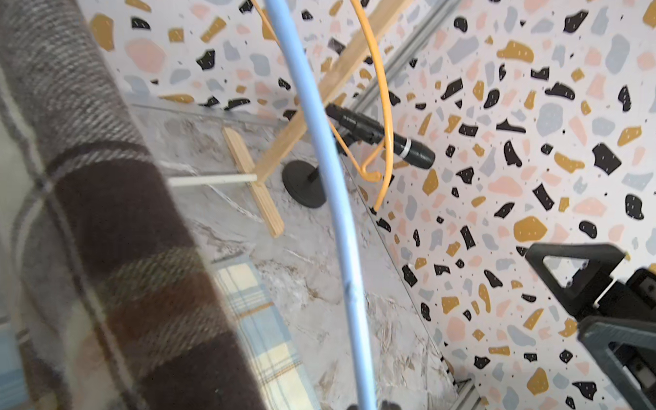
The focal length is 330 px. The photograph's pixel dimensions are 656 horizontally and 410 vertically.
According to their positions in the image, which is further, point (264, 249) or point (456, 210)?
point (456, 210)

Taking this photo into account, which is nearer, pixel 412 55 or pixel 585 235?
pixel 585 235

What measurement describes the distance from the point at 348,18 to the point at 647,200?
644 millimetres

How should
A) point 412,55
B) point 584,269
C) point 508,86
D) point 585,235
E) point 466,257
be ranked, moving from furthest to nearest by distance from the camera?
point 412,55 → point 466,257 → point 508,86 → point 585,235 → point 584,269

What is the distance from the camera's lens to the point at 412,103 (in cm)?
81.1

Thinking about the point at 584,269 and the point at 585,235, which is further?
the point at 585,235

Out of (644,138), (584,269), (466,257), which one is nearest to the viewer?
(584,269)

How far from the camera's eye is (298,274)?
1.984 feet

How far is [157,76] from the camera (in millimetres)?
626

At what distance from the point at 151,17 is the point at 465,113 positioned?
1.952 feet

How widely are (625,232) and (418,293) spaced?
462 mm

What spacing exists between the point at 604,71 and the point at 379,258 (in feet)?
1.844

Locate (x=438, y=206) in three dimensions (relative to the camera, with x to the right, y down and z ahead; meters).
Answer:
(0.273, 0.005, 0.779)

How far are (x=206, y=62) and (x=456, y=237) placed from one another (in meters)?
0.612

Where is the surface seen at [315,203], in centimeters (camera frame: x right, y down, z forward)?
(-2.2, 0.0, 71.6)

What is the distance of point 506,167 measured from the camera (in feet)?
2.208

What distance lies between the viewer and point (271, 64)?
27.50 inches

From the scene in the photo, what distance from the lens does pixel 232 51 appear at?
64.3cm

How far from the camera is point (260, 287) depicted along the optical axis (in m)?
0.529

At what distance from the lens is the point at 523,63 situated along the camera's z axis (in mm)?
646

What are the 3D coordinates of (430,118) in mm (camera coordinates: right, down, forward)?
(250, -193, 784)

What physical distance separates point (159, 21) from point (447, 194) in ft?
2.017

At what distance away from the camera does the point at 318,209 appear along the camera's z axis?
72.6 centimetres
